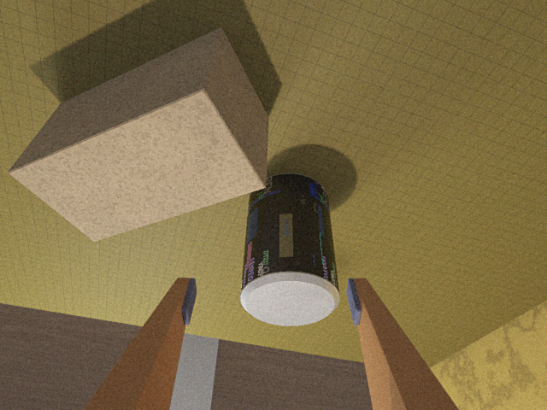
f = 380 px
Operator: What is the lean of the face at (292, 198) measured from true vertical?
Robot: ~0 deg
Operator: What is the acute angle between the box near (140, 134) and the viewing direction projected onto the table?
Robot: ~65 deg
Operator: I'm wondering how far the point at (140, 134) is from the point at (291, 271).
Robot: ~12.9 centimetres
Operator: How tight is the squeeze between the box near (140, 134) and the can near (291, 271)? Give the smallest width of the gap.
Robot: ~5.2 centimetres
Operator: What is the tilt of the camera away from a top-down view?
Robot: ~46 deg
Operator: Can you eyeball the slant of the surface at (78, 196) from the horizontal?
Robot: ~0 deg
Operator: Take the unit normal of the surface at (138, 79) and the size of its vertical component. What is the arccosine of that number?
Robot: ~90 deg
